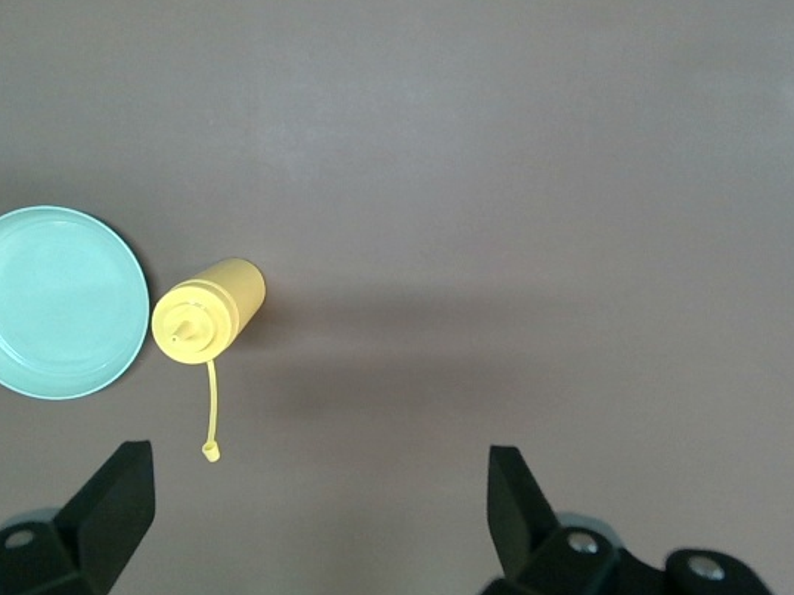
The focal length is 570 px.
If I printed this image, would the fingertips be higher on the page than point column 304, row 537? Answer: yes
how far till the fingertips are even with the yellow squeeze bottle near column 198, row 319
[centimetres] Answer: approx. 26 centimetres
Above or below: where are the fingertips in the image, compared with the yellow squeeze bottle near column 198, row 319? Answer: below
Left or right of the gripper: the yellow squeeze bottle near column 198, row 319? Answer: left
